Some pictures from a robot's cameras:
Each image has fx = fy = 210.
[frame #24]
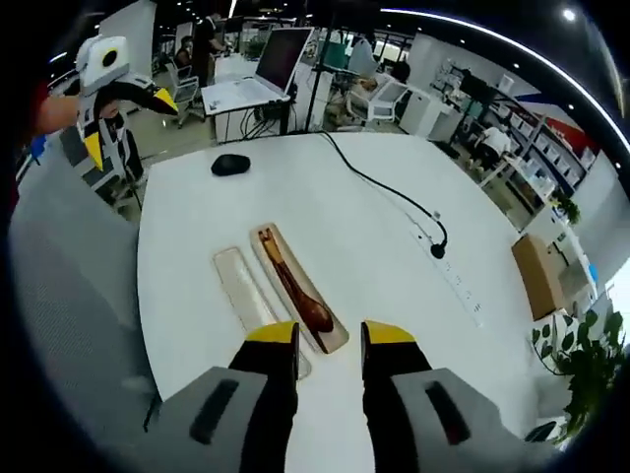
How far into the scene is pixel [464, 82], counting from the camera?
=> 95.2 inches
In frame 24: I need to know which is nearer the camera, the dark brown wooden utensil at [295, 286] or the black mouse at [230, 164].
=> The dark brown wooden utensil
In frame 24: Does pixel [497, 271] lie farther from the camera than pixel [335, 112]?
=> No
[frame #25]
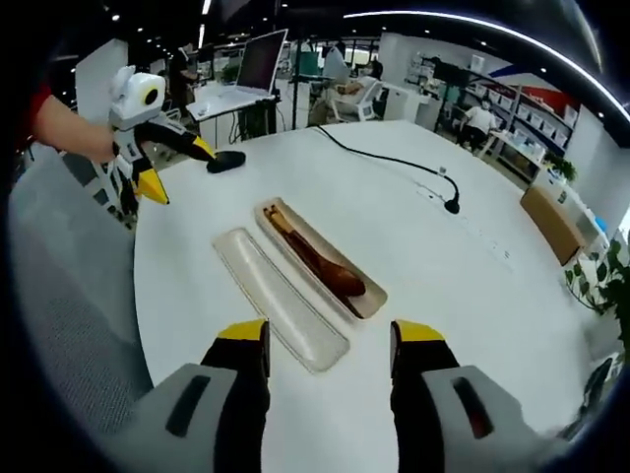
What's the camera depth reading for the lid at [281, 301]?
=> 9.2 inches
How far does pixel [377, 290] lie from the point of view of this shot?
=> 9.1 inches
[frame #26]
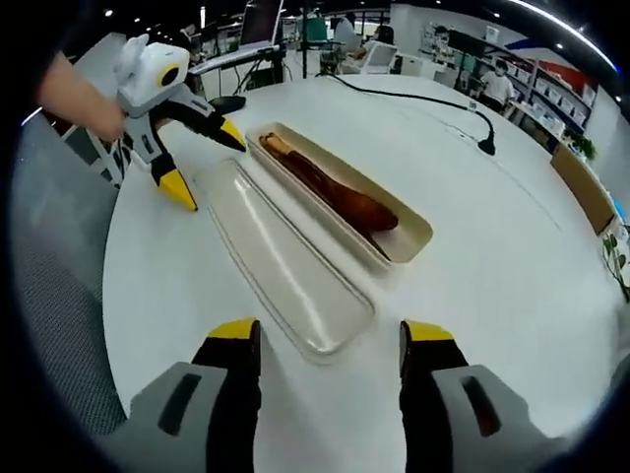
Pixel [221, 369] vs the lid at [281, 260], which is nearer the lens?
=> Pixel [221, 369]
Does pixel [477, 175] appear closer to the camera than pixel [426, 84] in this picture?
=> Yes
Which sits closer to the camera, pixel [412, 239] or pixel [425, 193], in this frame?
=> Pixel [412, 239]
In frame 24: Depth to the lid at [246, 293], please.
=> 11.7 inches
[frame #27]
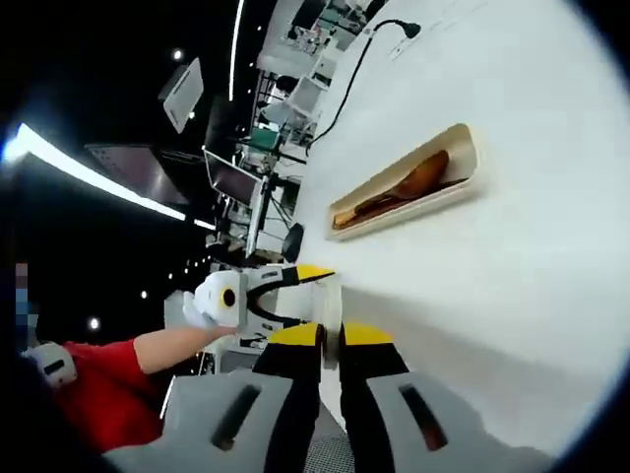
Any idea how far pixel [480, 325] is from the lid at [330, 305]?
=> 3.8 inches
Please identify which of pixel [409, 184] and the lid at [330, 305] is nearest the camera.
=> The lid at [330, 305]
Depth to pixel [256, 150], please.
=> 72.6 inches
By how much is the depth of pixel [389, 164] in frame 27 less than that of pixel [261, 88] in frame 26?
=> 9.5 inches
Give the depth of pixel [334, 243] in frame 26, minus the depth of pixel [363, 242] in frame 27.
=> -3.3 inches
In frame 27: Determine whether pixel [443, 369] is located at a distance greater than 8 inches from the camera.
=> No
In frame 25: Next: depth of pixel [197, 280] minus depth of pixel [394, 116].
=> -112.5 inches
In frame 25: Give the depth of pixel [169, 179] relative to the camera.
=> 16.0 inches
